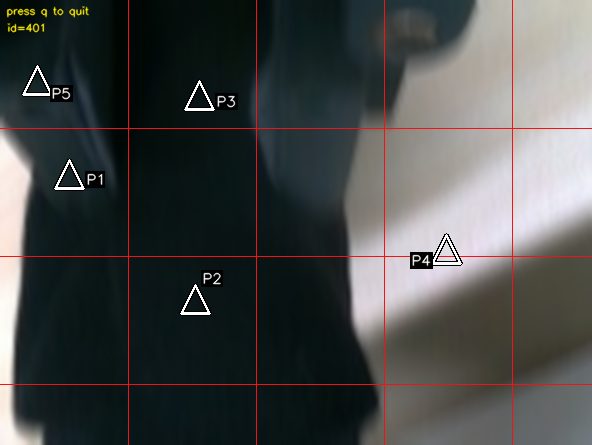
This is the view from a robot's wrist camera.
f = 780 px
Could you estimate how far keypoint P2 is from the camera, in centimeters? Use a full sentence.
In camera coordinates, keypoint P2 has a depth of 9.0 cm.

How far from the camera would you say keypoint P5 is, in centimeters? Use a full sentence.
In this image, the depth of keypoint P5 is roughly 7.6 cm.

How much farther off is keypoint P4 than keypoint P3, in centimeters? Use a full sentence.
The extra depth of keypoint P4 over keypoint P3 is 8.5 cm.

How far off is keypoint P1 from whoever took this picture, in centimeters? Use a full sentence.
The scene depth at keypoint P1 is 9.3 cm.

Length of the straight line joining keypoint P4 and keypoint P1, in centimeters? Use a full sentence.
Taking depth into account, keypoint P4 and keypoint P1 are 10.9 cm apart.

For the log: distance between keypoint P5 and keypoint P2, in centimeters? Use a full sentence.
The estimated distance from keypoint P2 to keypoint P5 is 3.0 cm.

